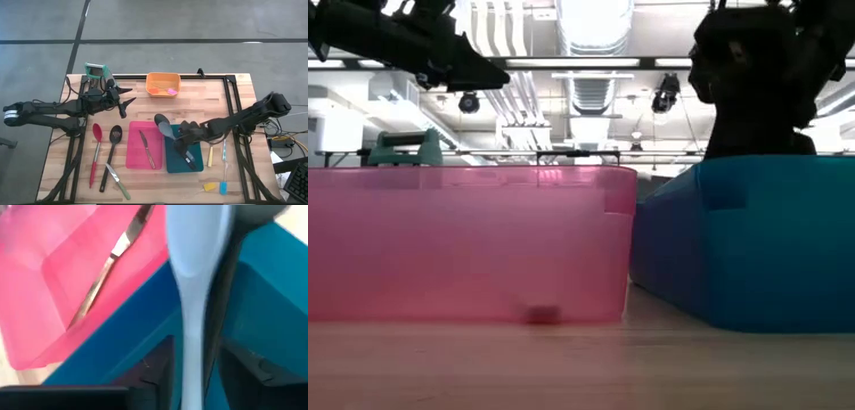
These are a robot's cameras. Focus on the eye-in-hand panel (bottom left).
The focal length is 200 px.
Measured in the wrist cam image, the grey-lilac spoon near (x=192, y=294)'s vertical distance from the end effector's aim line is 22 millimeters up.
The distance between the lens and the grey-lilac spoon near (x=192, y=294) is 124 millimeters.
